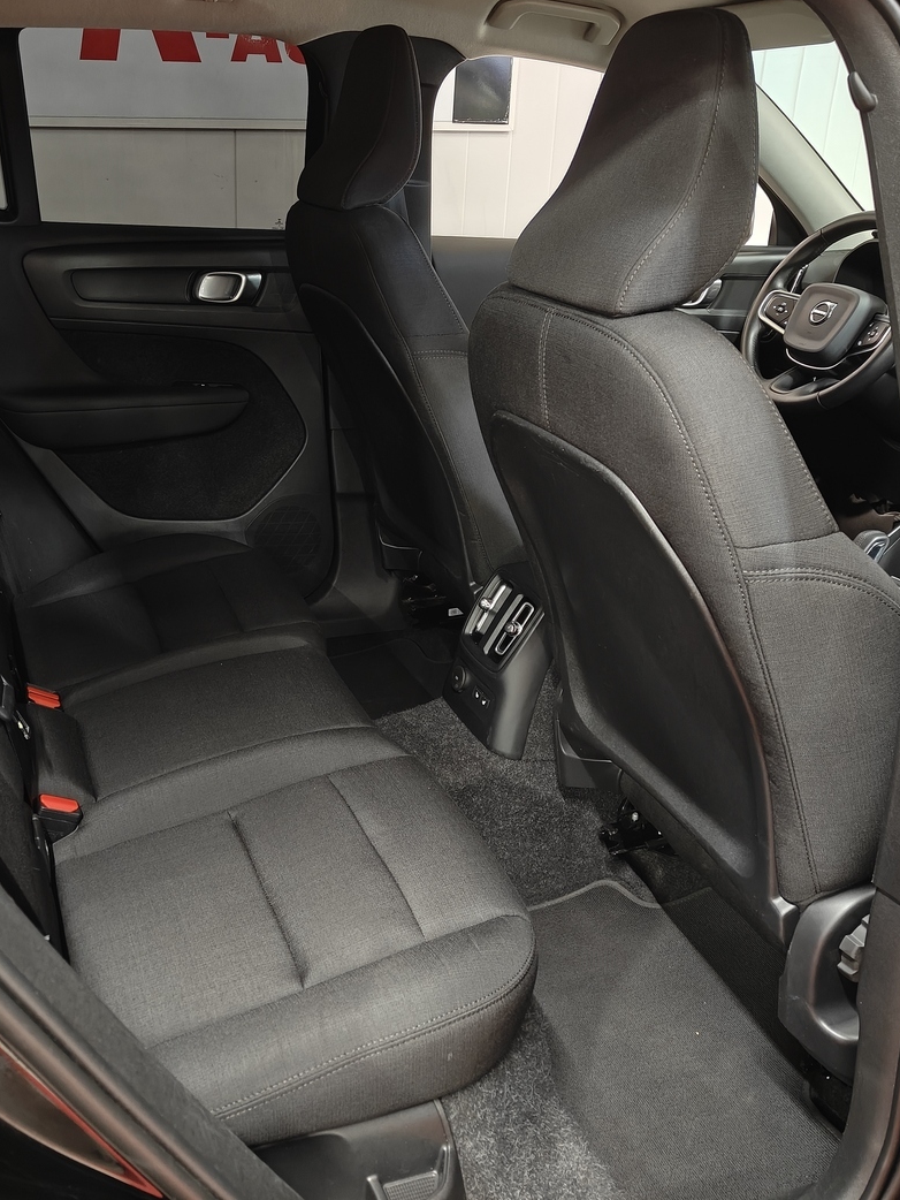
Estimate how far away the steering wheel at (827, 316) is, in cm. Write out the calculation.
Edges: (830, 222), (830, 408)
Actual size ≈ 32.0 cm
Size in the image = 408 - 222 = 186 px
Focal length ≈ 1150 px
Distance from the camera = focal length × actual size / size in the image = 1150 × 32.0 / 186 = 197.8 cm
